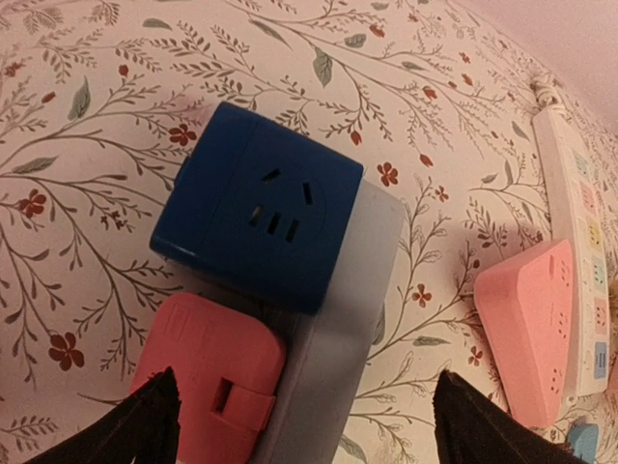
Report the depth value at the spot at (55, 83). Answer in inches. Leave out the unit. 5.8
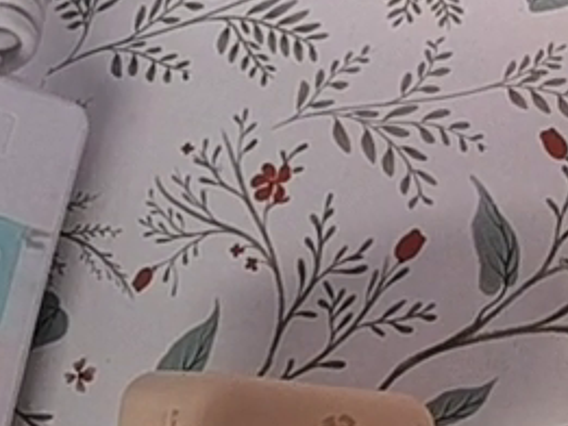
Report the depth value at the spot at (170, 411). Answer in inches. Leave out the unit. 5.5
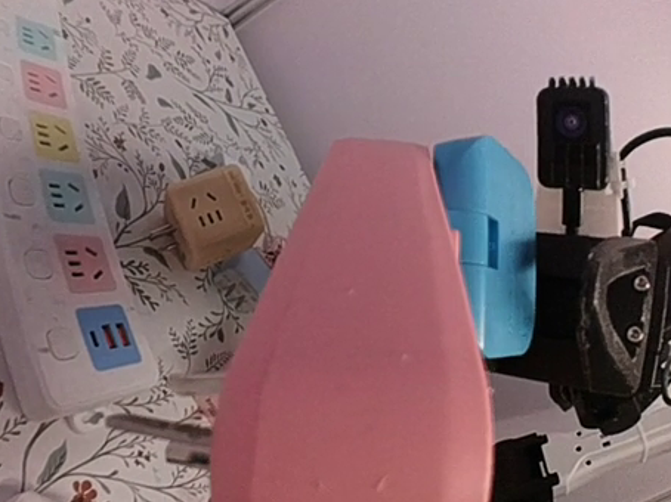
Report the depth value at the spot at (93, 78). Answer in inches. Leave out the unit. 14.6
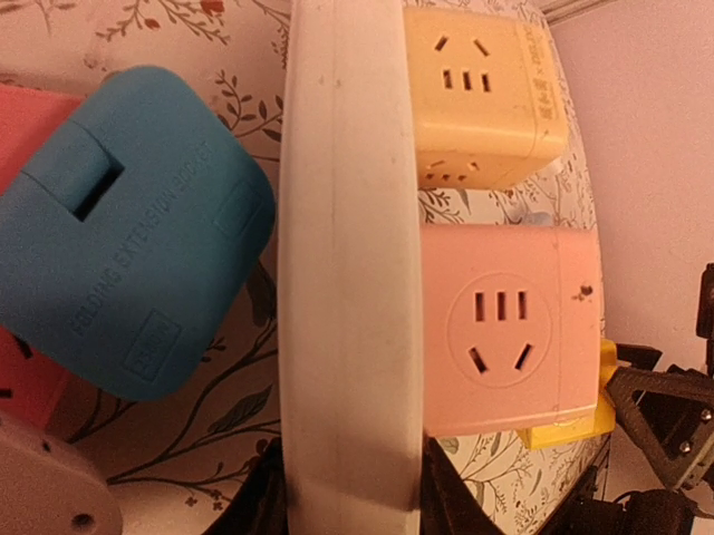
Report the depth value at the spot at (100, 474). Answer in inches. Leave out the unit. 3.5
